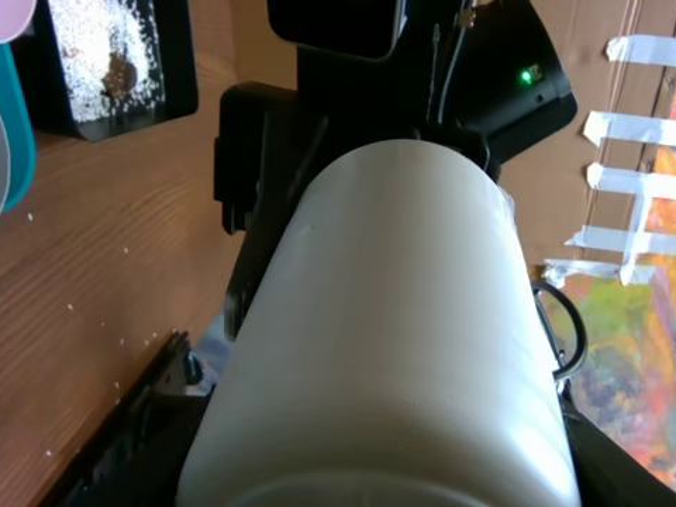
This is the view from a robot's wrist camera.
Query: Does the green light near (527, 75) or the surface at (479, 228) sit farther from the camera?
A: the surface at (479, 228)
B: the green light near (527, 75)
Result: B
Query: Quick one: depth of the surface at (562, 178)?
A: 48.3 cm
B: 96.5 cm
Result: B
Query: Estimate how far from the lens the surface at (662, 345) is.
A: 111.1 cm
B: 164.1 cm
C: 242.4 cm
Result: A
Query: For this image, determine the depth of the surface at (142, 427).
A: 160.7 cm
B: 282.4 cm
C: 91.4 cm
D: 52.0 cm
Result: D
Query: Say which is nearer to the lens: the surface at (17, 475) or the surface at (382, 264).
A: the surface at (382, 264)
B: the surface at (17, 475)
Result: A
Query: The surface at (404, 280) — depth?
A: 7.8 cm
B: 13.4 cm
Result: A
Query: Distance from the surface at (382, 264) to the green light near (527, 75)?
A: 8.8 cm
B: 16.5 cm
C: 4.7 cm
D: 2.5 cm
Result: B
